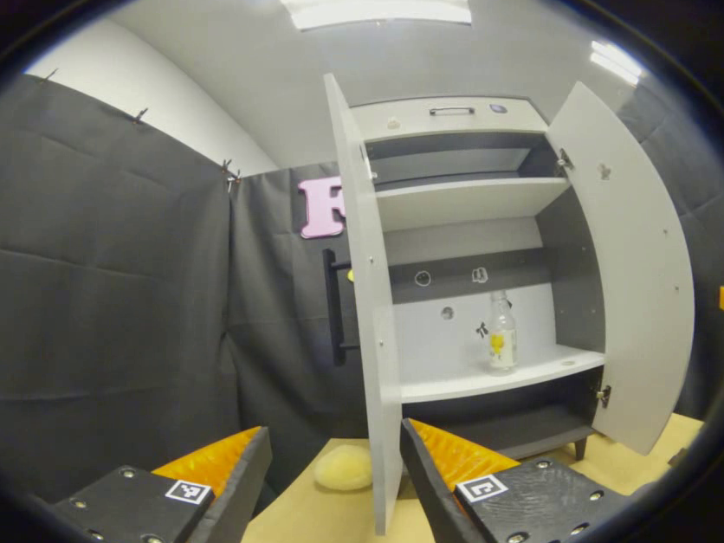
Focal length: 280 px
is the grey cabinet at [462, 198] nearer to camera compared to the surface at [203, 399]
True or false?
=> true
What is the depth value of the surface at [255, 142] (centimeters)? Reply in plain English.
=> The distance from the camera to the surface at [255, 142] is 258.0 cm.
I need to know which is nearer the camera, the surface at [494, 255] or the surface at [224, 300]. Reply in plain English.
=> Looking at the surface at [494, 255] and the surface at [224, 300], what sits nearer the lens is the surface at [494, 255].
